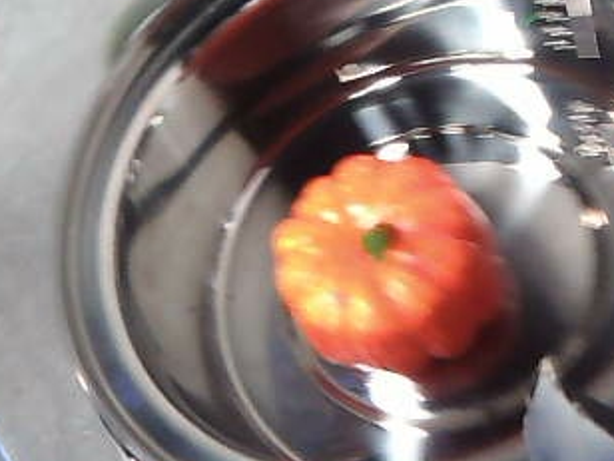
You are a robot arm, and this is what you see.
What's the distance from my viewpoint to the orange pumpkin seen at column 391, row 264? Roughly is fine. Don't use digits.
thirty centimetres

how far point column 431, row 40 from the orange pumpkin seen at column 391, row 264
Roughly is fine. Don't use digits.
eleven centimetres

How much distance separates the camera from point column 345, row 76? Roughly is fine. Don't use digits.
thirty-nine centimetres

